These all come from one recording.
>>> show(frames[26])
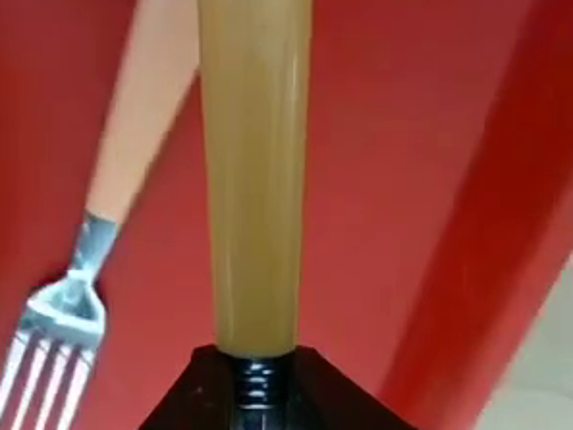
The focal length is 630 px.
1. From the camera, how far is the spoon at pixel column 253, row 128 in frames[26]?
around 8.8 cm
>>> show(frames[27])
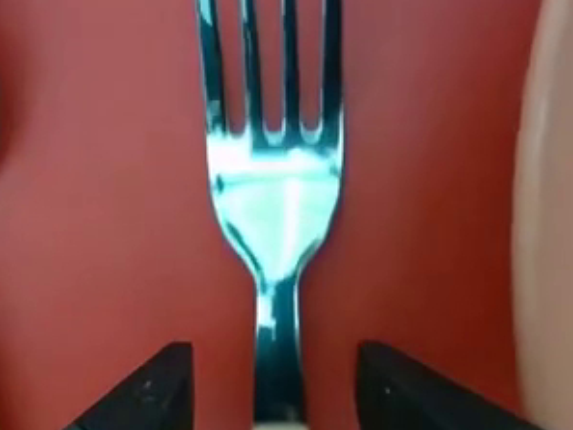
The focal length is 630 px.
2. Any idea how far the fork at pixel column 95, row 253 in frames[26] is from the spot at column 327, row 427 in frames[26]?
around 11.5 cm
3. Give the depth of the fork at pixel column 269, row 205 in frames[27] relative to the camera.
around 11.5 cm
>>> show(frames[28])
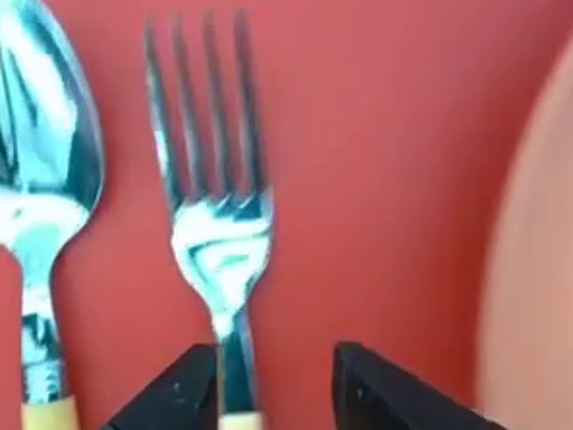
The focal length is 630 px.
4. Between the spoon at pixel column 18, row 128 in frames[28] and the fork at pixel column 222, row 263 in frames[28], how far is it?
around 6.3 cm
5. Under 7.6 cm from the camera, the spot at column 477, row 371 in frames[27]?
no
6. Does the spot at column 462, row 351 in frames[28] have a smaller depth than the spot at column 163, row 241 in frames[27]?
no
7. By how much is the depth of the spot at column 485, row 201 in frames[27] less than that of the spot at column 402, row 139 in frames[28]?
4.9 cm
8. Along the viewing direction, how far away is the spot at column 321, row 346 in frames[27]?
around 11.9 cm
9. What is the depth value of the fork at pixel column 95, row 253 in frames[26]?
around 17.3 cm
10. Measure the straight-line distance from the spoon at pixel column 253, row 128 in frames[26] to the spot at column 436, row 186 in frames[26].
around 9.5 cm
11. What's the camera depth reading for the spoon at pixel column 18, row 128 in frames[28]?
around 15.4 cm
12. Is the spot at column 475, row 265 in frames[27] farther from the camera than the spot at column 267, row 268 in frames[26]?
yes
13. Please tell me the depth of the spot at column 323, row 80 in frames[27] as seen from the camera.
around 11.8 cm
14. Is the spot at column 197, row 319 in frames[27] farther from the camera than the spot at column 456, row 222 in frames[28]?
no
